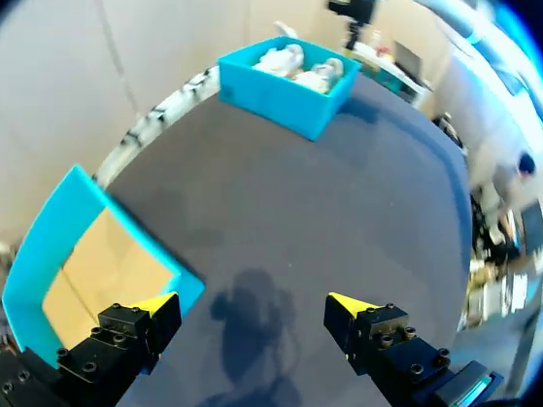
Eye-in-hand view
What distance separates pixel (254,137) from the camera in metres?
around 0.479 m

is pixel (367,127) behind pixel (82,274) depth-wise
Answer yes or no.
yes

What is the depth value of pixel (235,292) in metres?
around 0.317 m

Compute the depth of pixel (364,155) in camera coordinates. Use metres.
around 0.504 m

Give the depth of pixel (229,255) relative to the camera. Use metres.
around 0.345 m

So how far away from us is pixel (289,298) in this picture in metres?
around 0.323 m

